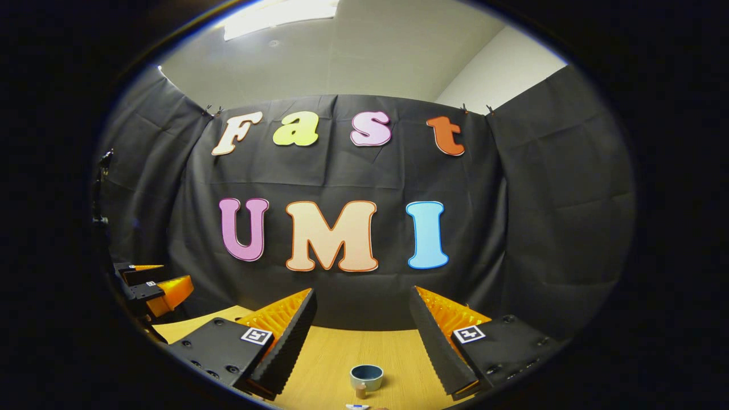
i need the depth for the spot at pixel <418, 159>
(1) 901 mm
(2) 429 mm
1
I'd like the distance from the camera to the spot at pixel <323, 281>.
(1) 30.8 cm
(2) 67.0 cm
2
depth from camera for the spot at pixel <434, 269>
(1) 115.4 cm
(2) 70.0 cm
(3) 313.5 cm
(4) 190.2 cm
2
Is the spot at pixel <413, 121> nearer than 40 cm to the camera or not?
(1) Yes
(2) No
2
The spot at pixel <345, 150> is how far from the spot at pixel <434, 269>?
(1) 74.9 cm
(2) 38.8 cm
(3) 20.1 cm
1
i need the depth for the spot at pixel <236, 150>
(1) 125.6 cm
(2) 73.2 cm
2
